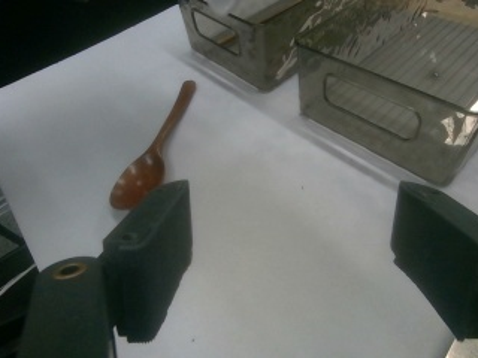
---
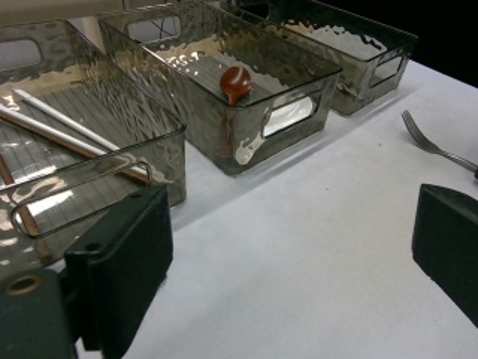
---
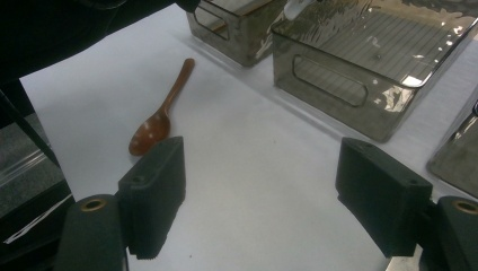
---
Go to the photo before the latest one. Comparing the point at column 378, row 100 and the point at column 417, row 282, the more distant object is the point at column 378, row 100.
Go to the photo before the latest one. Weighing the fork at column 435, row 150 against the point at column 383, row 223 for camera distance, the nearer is the point at column 383, row 223.
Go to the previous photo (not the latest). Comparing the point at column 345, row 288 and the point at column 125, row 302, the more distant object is the point at column 345, row 288.
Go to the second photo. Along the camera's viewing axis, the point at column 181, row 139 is 0.242 m out.
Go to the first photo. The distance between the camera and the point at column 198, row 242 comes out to 0.253 m.
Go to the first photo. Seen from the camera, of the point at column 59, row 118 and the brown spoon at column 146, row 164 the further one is the point at column 59, row 118.
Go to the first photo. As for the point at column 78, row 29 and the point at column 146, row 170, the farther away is the point at column 78, row 29.
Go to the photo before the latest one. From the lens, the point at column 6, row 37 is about 0.357 m away.
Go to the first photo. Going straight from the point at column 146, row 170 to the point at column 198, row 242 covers 0.084 m.
